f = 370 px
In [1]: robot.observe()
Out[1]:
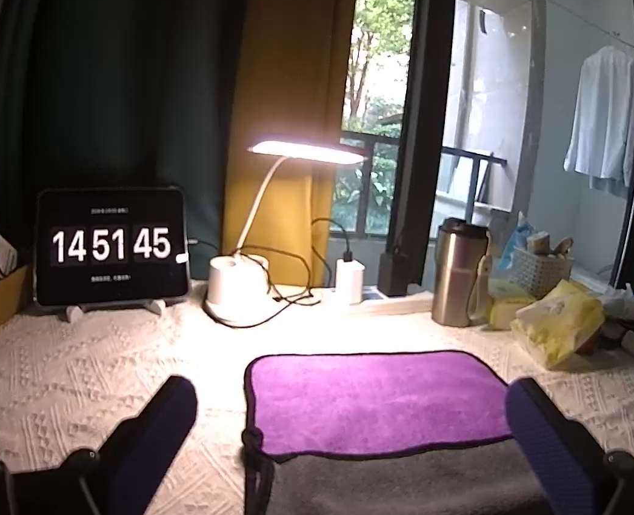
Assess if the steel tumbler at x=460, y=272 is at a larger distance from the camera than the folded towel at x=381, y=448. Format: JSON {"answer": true}
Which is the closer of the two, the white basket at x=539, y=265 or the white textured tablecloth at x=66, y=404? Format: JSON {"answer": "white textured tablecloth"}
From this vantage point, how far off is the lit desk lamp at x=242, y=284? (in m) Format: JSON {"answer_m": 0.543}
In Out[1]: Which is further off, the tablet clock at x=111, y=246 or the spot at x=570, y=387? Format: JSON {"answer": "tablet clock at x=111, y=246"}
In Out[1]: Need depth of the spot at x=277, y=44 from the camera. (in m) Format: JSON {"answer_m": 0.488}
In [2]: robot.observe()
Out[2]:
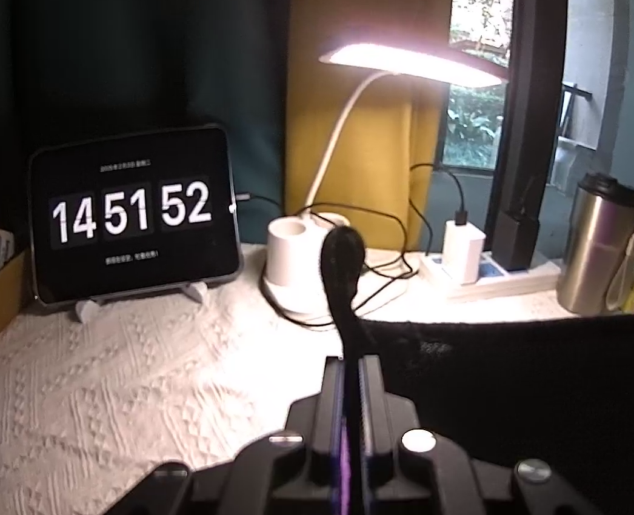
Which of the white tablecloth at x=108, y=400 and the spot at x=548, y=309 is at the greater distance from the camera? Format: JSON {"answer": "spot at x=548, y=309"}
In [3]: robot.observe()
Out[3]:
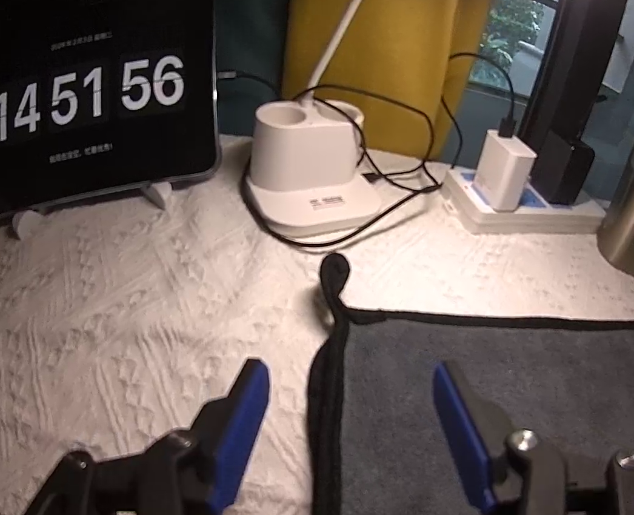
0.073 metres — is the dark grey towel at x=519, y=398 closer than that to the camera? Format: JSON {"answer": false}
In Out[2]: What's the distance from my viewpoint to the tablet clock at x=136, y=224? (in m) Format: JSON {"answer_m": 0.378}
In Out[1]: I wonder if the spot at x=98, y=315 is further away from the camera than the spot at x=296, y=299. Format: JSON {"answer": false}
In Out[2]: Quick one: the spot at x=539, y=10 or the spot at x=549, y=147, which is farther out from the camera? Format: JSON {"answer": "spot at x=549, y=147"}
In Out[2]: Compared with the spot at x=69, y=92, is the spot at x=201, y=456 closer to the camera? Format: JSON {"answer": true}
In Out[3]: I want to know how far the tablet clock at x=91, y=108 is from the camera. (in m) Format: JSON {"answer_m": 0.258}
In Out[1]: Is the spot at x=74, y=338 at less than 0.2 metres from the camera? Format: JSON {"answer": false}
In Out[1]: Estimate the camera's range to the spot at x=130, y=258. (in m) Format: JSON {"answer_m": 0.514}
